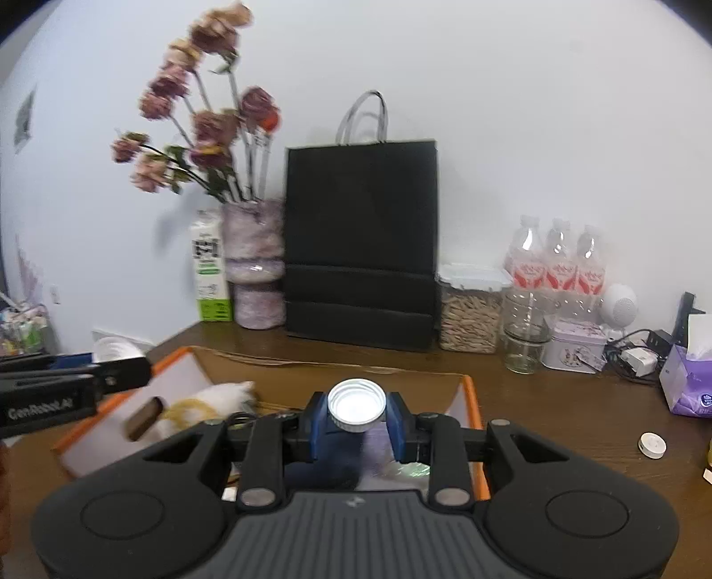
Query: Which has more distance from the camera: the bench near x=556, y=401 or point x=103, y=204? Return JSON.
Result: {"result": "point x=103, y=204"}
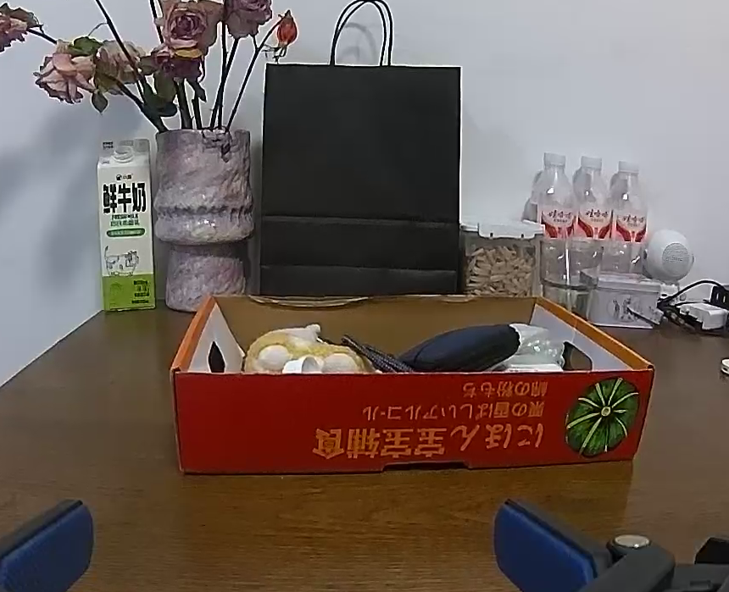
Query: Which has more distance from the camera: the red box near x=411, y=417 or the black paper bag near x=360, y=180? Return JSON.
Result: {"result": "black paper bag"}
